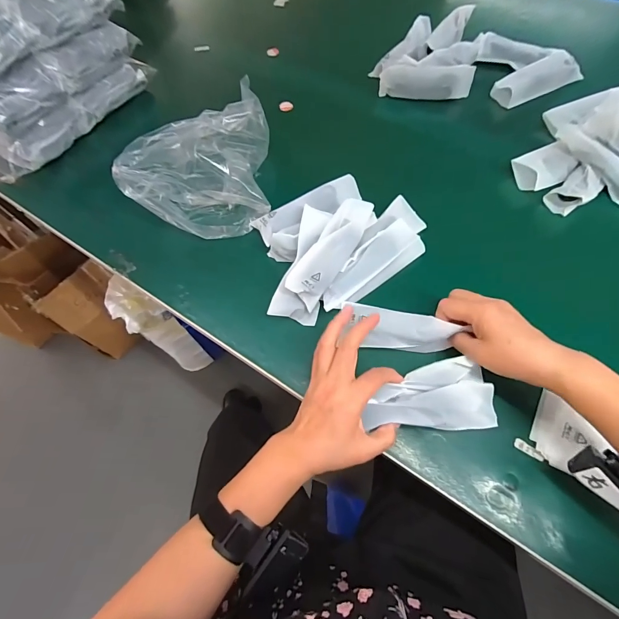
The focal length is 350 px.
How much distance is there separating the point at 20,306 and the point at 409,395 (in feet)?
3.616

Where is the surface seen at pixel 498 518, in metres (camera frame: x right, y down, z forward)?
(0.182, 0.202, 0.334)

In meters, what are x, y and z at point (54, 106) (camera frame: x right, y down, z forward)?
(-0.397, -0.316, 0.539)

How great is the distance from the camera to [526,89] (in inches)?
22.12

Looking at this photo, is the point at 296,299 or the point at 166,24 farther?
the point at 166,24

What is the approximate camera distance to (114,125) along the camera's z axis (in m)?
0.630

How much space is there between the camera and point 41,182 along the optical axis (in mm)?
571

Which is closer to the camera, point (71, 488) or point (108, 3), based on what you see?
point (108, 3)

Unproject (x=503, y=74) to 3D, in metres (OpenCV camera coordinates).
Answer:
(0.337, -0.406, 0.599)

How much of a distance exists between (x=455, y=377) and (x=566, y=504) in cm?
15.4

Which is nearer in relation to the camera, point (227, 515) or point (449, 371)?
point (227, 515)

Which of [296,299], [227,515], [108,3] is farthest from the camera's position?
[108,3]

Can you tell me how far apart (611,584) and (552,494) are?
3.09 inches

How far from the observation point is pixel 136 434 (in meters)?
1.319

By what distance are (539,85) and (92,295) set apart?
3.826ft

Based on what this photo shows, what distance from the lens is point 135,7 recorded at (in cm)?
90.5

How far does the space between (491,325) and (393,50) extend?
0.555 m

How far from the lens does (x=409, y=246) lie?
0.449 m

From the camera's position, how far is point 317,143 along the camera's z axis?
2.211ft

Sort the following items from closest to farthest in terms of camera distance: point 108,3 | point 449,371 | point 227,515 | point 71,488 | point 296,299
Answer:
point 227,515, point 449,371, point 296,299, point 108,3, point 71,488

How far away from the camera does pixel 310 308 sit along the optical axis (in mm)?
414

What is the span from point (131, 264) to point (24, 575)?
1.198m

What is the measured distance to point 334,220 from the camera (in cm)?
45.1
